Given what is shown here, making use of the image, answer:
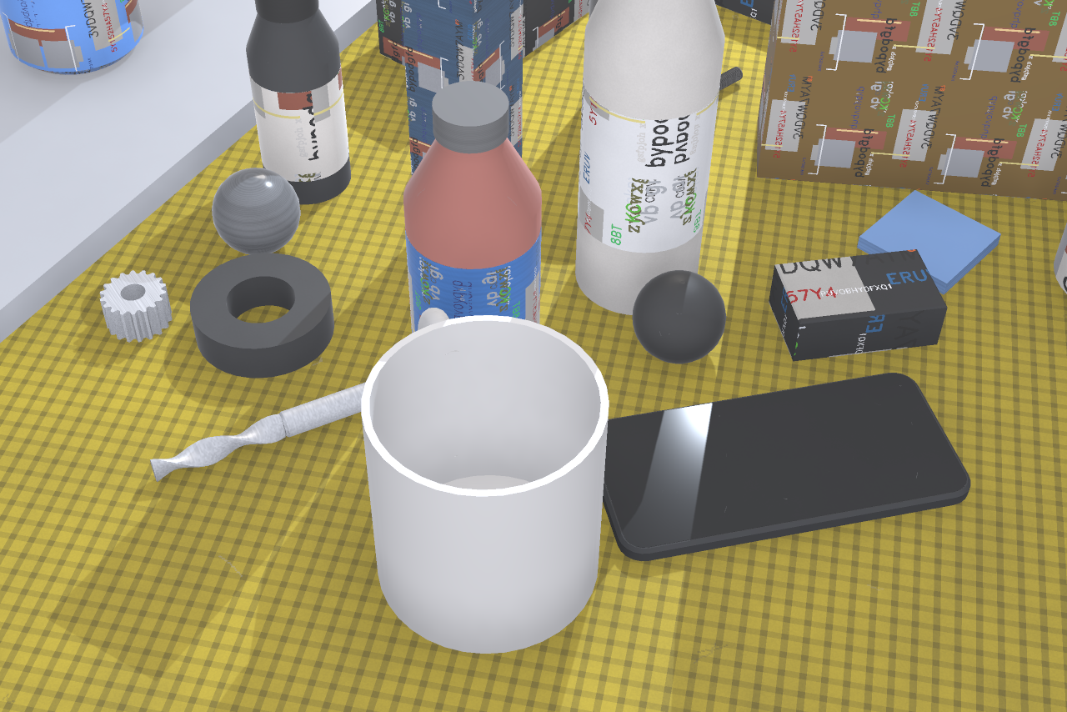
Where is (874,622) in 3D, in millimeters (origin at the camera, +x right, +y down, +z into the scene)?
(136, 106, 604)

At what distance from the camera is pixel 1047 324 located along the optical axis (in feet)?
2.382

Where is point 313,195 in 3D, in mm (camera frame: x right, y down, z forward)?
(-113, -82, 780)

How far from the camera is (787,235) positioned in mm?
770

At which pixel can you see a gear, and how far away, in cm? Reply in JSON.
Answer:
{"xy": [136, 306], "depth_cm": 70.3}

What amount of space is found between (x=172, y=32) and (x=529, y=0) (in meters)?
0.204

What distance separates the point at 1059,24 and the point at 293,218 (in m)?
0.377

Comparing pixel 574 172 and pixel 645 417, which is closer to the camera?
pixel 645 417

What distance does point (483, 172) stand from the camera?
0.596 metres

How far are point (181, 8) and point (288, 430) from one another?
0.334m

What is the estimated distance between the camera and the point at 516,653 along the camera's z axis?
593 mm

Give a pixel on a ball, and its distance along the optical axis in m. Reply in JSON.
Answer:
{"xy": [678, 317], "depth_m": 0.675}

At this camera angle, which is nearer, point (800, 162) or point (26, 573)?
point (26, 573)

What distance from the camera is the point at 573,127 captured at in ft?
2.731

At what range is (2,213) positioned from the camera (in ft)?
2.461

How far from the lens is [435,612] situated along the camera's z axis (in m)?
0.580

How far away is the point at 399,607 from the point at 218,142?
1.048ft

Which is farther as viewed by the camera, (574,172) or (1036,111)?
(574,172)

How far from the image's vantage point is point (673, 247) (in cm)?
70.1
